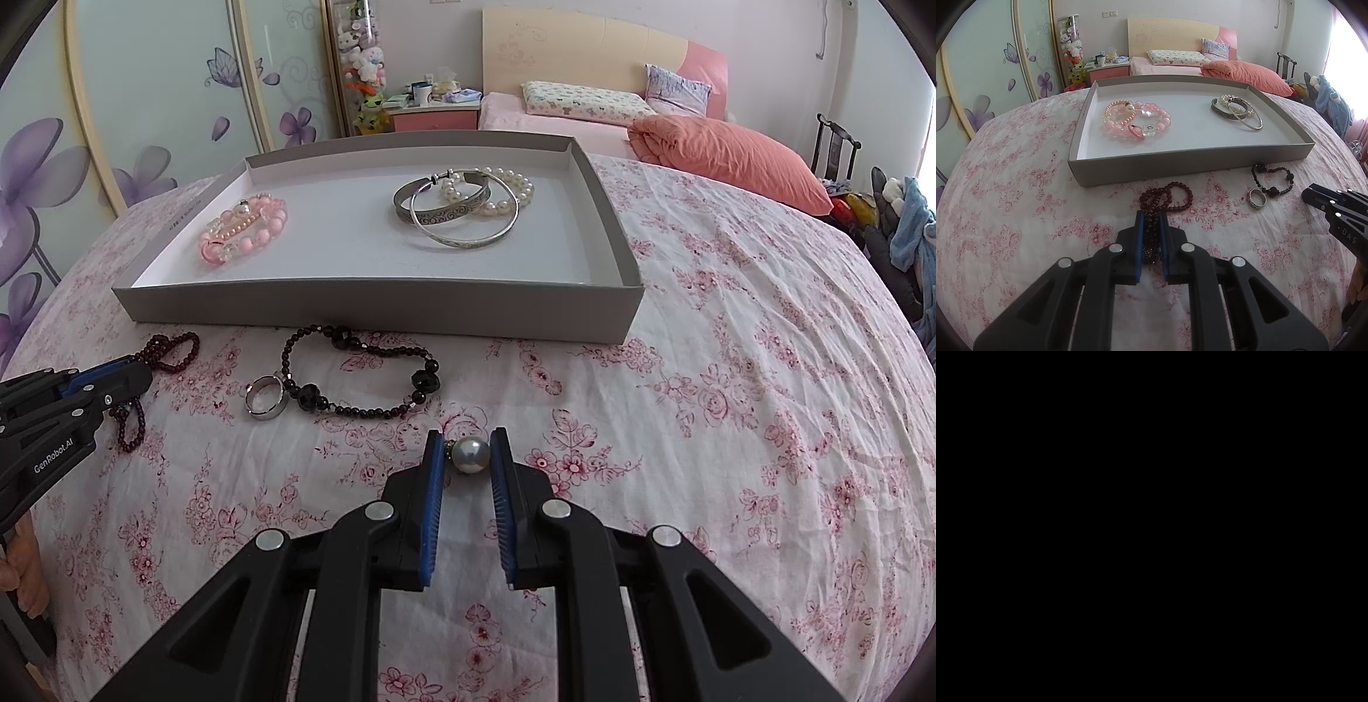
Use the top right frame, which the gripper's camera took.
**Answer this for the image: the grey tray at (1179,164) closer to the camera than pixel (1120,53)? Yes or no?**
Yes.

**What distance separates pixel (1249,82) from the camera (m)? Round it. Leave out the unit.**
0.89

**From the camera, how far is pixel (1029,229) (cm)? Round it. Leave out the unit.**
12

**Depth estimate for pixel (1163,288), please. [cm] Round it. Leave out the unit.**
9

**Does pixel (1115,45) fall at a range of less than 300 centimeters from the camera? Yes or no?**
Yes.

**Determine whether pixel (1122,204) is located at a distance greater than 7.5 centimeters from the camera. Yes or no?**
Yes.

